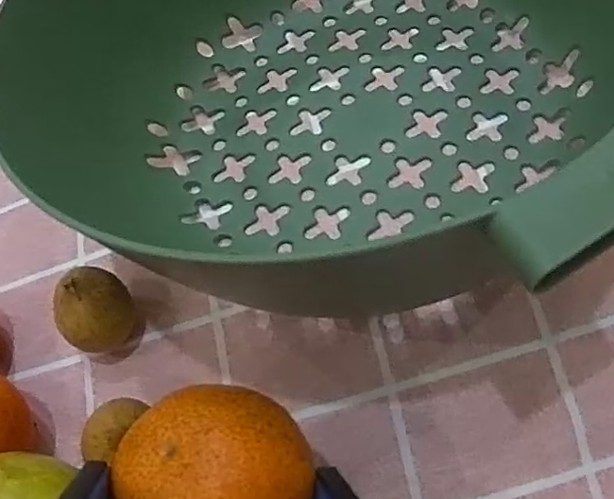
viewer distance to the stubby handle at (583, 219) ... 0.117 m
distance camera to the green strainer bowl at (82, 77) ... 0.222 m
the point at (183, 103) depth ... 0.258 m
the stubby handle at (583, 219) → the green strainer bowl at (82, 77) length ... 0.169 m
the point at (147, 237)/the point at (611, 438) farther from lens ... The point at (147, 237)
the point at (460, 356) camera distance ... 0.196 m
